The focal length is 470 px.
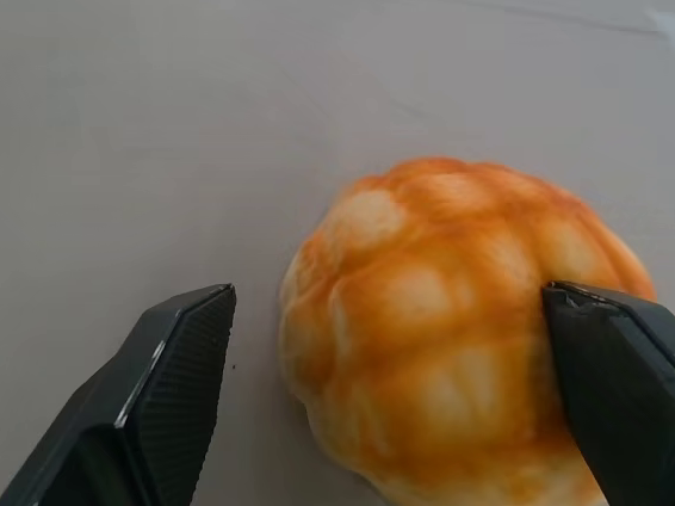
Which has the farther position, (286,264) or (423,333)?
(286,264)

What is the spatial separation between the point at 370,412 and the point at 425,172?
0.05m

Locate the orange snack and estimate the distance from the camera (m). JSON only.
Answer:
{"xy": [459, 386], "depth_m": 0.078}

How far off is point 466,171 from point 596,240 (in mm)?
31

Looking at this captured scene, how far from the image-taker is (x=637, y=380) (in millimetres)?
64

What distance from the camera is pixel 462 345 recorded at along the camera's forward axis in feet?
0.26

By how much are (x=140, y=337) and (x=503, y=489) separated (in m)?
0.07

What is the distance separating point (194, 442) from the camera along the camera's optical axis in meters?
0.08

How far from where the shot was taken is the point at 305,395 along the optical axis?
0.10 meters

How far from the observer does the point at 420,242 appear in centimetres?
8.8

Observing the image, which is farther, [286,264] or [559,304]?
[286,264]

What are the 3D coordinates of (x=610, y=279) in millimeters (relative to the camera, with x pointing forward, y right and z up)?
(92, 55, -5)

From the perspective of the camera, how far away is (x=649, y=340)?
66 millimetres

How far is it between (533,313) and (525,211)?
0.071 ft

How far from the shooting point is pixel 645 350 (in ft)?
0.21

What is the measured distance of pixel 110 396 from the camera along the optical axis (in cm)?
6.1

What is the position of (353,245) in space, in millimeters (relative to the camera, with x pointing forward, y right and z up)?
(93, 3, 1)

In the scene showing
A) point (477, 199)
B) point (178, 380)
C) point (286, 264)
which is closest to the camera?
point (178, 380)
